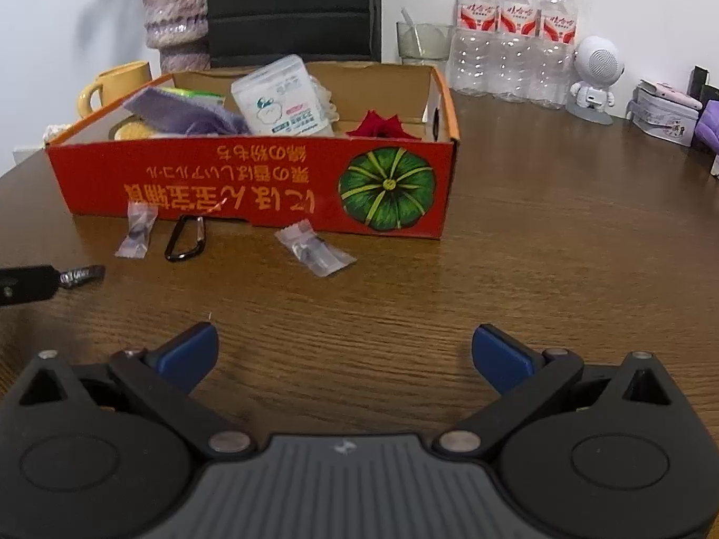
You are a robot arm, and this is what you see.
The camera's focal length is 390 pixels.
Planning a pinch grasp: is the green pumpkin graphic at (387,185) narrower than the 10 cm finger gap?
yes
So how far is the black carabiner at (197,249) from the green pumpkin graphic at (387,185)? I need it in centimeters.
13.2 cm
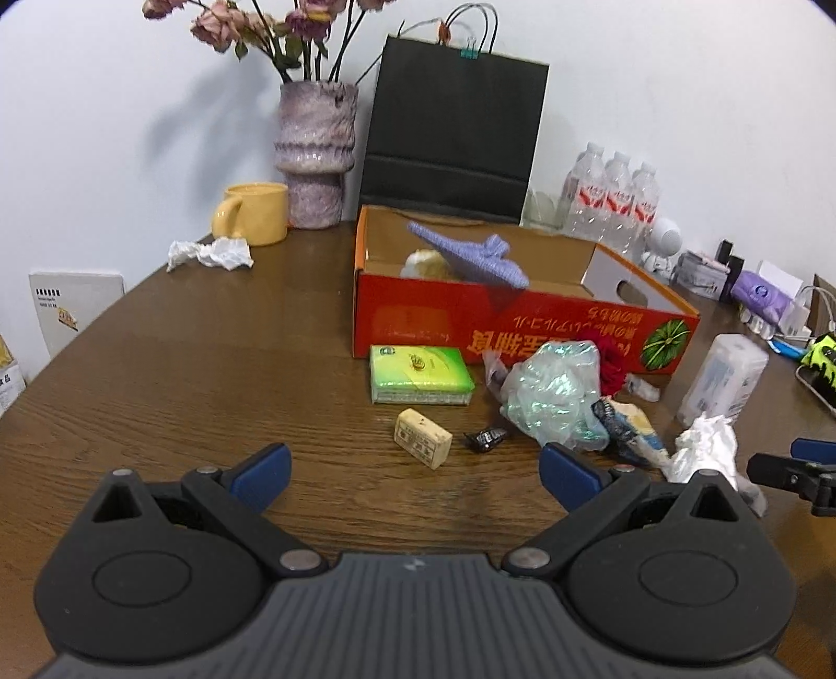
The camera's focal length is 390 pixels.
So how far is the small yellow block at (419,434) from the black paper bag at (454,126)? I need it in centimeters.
48.7 cm
